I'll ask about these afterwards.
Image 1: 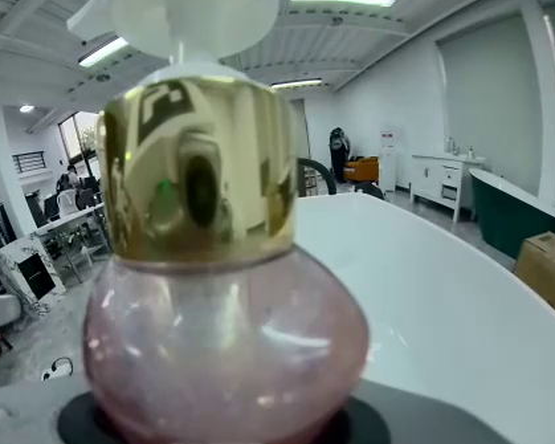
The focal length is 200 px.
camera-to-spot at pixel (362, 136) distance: 5.3 metres
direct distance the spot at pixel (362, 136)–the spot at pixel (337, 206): 4.8 metres
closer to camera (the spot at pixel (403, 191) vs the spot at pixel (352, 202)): the spot at pixel (352, 202)
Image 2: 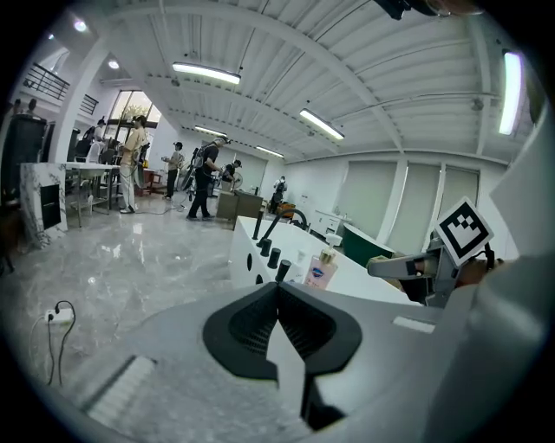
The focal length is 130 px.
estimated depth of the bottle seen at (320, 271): 0.3 metres
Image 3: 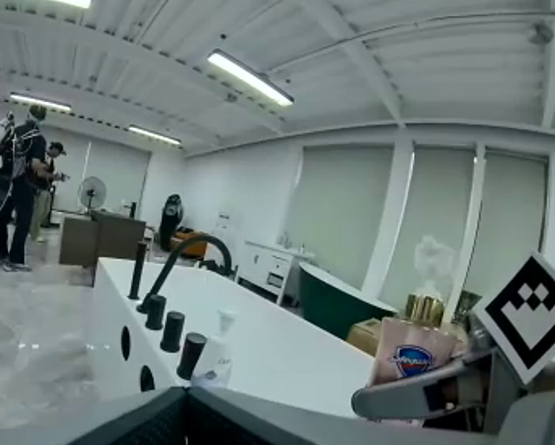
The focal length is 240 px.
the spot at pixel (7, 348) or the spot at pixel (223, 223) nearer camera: the spot at pixel (7, 348)
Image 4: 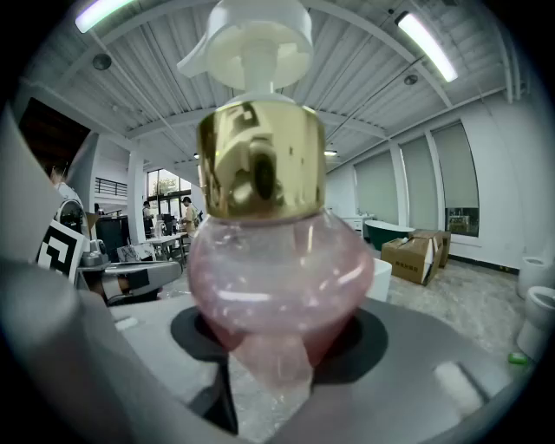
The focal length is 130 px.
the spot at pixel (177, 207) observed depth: 6.8 metres
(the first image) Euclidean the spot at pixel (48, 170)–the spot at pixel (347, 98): 11.2 metres
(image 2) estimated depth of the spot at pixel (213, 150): 2.1 metres
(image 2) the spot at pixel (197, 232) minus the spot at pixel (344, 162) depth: -1.8 metres
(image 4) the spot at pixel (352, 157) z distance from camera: 3.7 metres
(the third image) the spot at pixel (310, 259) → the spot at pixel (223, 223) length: 2.1 metres
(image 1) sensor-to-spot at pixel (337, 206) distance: 1.3 metres
